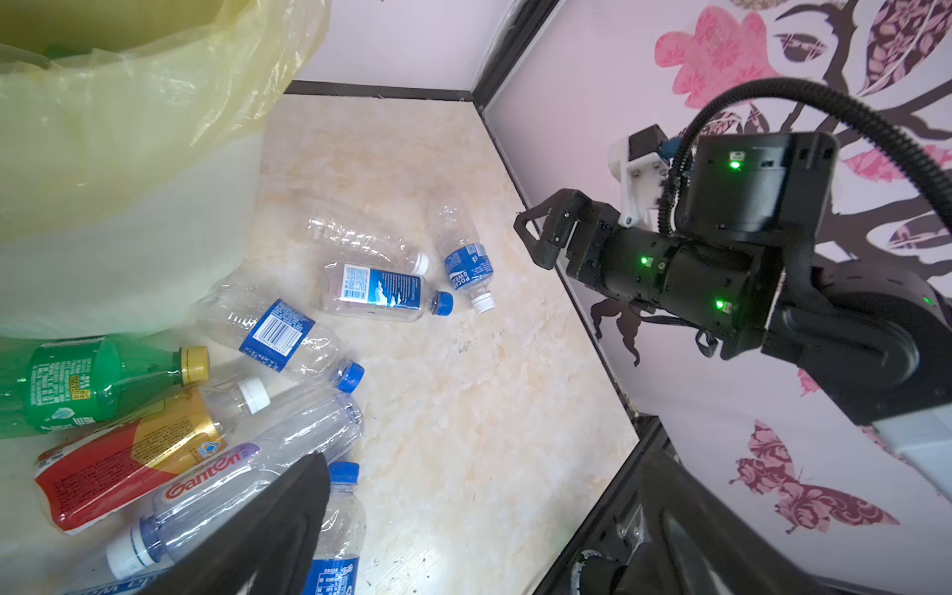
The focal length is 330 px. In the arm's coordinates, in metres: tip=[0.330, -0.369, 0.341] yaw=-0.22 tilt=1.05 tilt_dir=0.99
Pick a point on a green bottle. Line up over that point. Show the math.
Green bottle: pixel (97, 393)
Spot straight below the gripper: (310, 472)
Error right in the picture ≈ -0.160 m
Error up in the picture ≈ 0.048 m
Picture right, in the arm's axes = (cos(yaw), sin(yaw)) = (cos(-0.22), sin(-0.22)) = (0.976, -0.218)
Picture up, in the arm's axes = (-sin(yaw), cos(yaw)) = (0.218, 0.976)
Move = error right × picture right + error up × picture up = -0.160 × (0.976, -0.218) + 0.048 × (0.218, 0.976) = (-0.146, 0.082) m
Goal = tip + move = (0.330, -0.369) + (-0.146, 0.082) = (0.184, -0.287) m
Length of the move = √((-0.146)² + 0.082²) = 0.167 m
Lined up before the move (within 0.02 m)? 0.167 ≥ 0.02, so no
